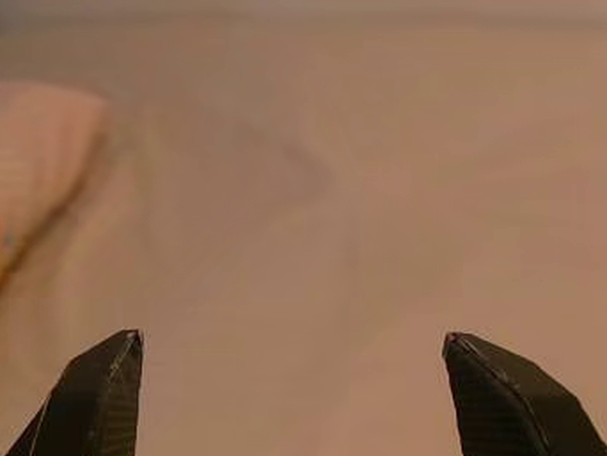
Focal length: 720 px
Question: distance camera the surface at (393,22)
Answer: 88.6 cm

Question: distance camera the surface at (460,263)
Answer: 56.2 cm

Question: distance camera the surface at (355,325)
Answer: 52.1 cm

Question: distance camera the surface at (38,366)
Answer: 53.5 cm

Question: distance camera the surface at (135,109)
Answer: 80.6 cm

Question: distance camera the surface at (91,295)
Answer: 58.5 cm

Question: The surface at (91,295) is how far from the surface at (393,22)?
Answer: 51.1 cm

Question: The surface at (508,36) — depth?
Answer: 85.3 cm

